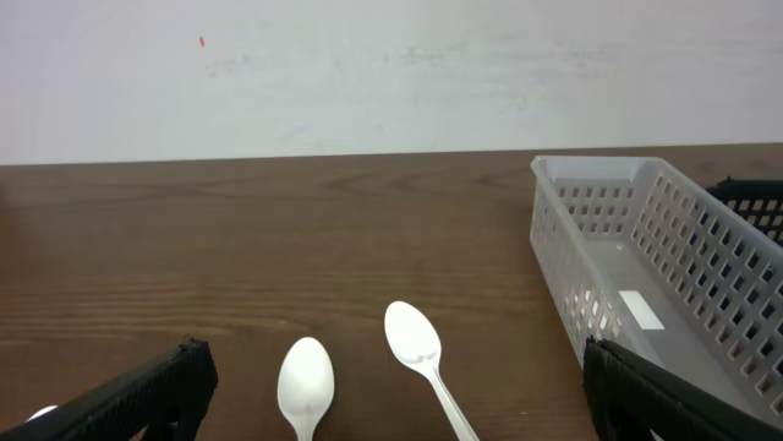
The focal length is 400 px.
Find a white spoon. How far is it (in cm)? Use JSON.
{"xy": [306, 381], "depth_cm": 27.1}
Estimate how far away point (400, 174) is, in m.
0.558
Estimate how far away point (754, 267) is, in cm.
25.8
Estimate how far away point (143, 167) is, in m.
0.586
